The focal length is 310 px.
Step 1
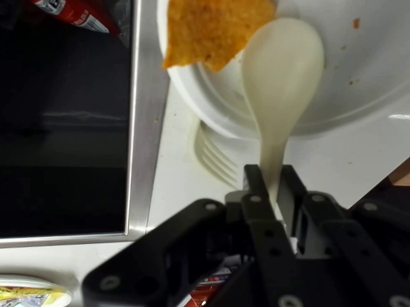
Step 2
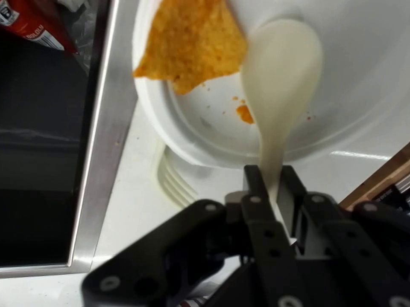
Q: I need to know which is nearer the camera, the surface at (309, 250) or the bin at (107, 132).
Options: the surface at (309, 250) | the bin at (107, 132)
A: the surface at (309, 250)
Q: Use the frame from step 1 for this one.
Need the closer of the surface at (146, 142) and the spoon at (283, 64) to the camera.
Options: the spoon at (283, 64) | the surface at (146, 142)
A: the spoon at (283, 64)
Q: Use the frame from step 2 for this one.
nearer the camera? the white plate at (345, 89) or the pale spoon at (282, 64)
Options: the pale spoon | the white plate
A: the pale spoon
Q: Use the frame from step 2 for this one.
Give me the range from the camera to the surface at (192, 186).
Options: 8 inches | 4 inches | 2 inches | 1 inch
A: 8 inches
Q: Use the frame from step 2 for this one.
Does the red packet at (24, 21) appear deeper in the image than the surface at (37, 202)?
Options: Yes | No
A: Yes
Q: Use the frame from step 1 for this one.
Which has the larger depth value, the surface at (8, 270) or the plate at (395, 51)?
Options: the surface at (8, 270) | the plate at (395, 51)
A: the surface at (8, 270)
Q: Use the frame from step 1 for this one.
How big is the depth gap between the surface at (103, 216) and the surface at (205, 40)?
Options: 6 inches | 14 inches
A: 6 inches
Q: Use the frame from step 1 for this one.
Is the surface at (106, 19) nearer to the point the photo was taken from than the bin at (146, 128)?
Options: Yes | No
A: No
